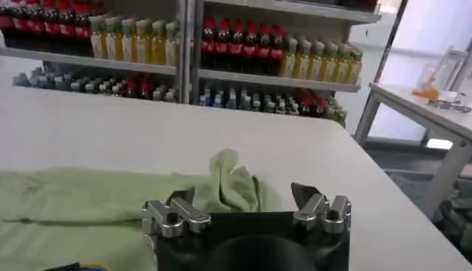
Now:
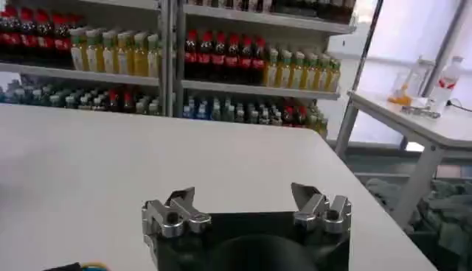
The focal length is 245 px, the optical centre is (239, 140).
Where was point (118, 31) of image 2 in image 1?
[136, 19]
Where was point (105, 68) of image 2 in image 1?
[124, 57]
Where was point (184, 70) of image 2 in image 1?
[200, 59]
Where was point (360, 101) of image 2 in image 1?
[382, 93]
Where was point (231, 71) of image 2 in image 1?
[249, 60]
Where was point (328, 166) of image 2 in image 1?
[350, 158]
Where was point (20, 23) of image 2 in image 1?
[43, 11]
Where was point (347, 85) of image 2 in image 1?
[369, 76]
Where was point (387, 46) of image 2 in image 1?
[414, 37]
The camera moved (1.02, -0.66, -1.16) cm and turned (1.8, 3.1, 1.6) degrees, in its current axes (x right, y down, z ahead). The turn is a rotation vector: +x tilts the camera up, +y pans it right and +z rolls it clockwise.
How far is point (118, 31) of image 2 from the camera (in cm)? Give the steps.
Same point in image 1: (136, 19)
Lens distortion: small
With the camera's turn undone = (136, 19) rotated by (-1.8, -3.1, -1.6) degrees = (118, 29)
Disparity in y = 29 − 31 = -2 px, too small to triangulate
Estimated depth ≈ 126.2 cm
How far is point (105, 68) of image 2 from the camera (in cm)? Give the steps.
Same point in image 1: (124, 57)
Lens distortion: small
With the camera's turn undone = (124, 57) rotated by (-1.8, -3.1, -1.6) degrees = (106, 67)
Disparity in x = 106 − 105 = 1 px, too small to triangulate
Estimated depth ≈ 123.0 cm
